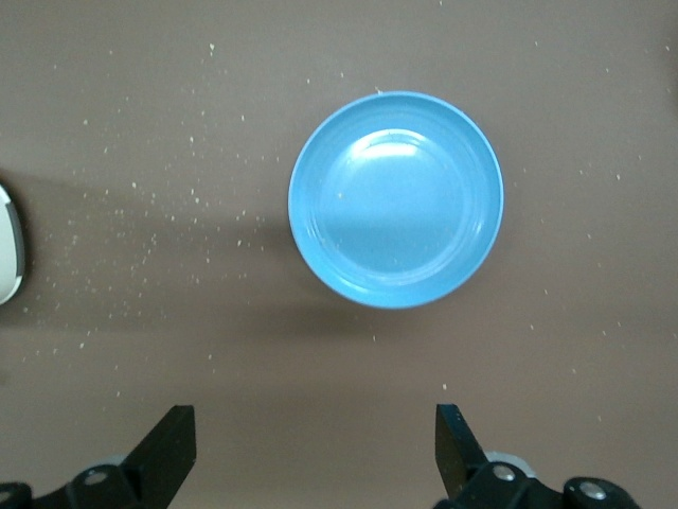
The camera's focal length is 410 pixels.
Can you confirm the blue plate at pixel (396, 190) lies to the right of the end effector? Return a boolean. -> True
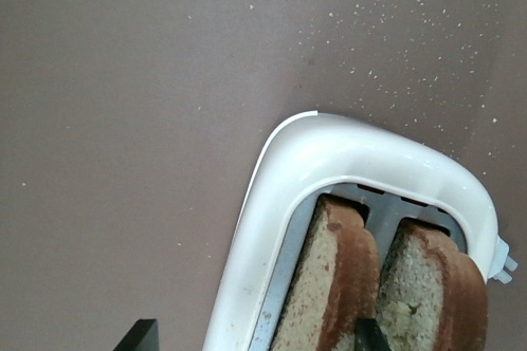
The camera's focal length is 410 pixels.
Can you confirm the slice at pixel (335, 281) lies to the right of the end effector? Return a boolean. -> True
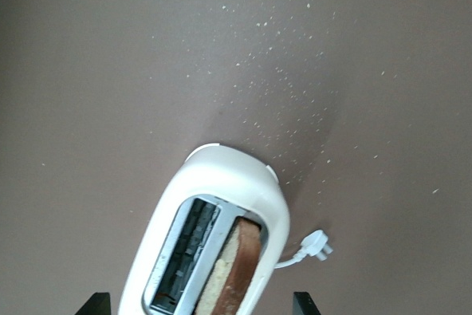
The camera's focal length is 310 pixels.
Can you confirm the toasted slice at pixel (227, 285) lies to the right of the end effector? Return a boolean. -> True
